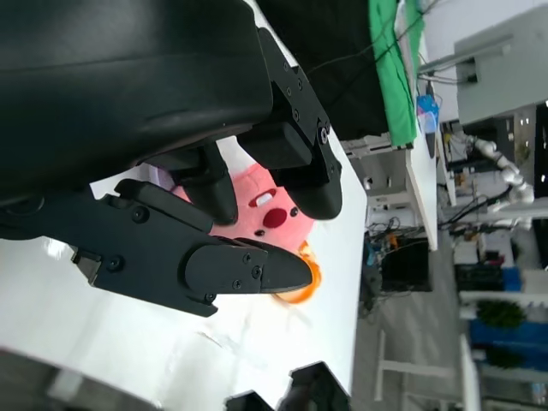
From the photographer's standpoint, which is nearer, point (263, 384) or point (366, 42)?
point (263, 384)

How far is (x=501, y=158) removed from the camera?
187.9 cm

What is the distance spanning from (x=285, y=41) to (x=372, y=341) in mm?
2231

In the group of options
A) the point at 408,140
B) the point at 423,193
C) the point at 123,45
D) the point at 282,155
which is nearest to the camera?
the point at 123,45

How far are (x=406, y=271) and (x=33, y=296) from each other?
2.553m

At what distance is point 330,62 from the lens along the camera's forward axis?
889mm

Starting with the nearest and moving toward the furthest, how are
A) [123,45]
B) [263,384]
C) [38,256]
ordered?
[123,45]
[38,256]
[263,384]

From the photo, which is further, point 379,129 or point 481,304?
point 481,304

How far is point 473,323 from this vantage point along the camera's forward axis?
14.760ft

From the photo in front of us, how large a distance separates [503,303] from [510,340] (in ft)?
1.463

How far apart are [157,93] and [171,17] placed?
0.016 meters

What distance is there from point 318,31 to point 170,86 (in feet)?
2.860

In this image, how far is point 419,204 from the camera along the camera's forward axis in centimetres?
124.1

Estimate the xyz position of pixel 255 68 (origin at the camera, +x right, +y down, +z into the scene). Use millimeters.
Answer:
(-6, -34, 84)

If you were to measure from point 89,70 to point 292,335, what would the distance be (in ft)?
1.593

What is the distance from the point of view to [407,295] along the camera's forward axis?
3235 mm

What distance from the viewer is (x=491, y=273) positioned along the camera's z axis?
4449 mm

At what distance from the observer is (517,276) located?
14.061 ft

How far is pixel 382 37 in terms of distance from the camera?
82.7 centimetres

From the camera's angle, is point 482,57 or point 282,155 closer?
point 282,155

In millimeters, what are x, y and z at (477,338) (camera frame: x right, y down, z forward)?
(2625, 1762, 4446)

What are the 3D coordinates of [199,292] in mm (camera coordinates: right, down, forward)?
(-23, 25, 97)

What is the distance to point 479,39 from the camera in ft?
3.979
